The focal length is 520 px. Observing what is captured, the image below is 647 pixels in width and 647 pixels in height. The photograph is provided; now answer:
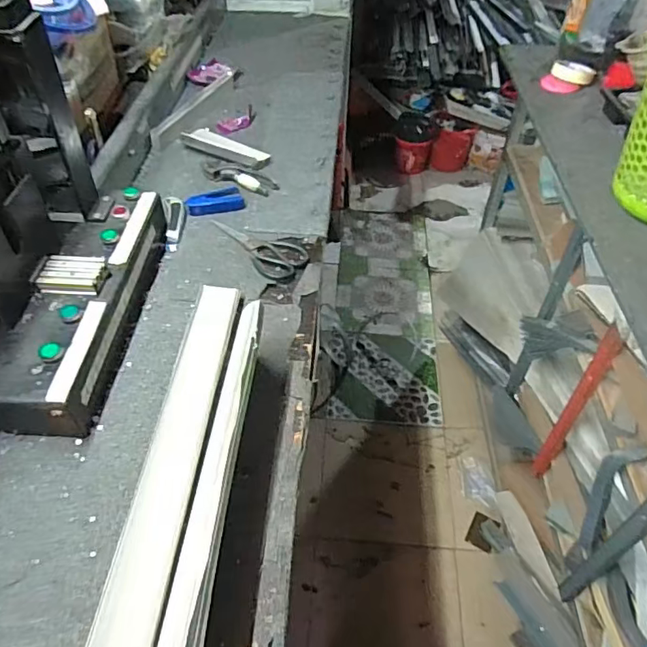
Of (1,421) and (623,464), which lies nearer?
(1,421)

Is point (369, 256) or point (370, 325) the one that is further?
point (369, 256)

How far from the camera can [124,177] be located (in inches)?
41.29

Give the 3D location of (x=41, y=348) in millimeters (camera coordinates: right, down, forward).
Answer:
(-369, 33, 674)

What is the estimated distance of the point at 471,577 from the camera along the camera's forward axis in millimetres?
1448

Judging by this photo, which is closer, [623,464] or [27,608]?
[27,608]

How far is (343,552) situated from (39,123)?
1.26m

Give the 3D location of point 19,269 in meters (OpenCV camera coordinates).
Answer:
(-0.422, -0.075, 0.715)

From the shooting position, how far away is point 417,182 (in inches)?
103.40

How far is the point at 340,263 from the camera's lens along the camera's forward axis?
2.31m

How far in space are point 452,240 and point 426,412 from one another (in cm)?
95.0

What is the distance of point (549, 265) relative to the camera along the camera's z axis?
115.7 centimetres

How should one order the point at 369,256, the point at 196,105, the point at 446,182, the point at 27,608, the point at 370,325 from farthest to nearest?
1. the point at 446,182
2. the point at 369,256
3. the point at 370,325
4. the point at 196,105
5. the point at 27,608

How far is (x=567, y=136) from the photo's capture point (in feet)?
3.22

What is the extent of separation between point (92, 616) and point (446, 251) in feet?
6.93

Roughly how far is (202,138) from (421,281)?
4.448ft

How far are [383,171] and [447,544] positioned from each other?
1877mm

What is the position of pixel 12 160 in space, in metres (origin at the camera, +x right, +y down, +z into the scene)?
(-0.435, -0.228, 0.720)

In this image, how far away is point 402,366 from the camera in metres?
1.95

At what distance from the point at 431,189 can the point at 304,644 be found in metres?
2.06

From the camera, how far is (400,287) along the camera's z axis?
2.23m

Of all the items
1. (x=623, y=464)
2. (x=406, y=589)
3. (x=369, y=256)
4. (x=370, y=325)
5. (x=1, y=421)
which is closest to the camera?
(x=1, y=421)

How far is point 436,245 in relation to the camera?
2.41m
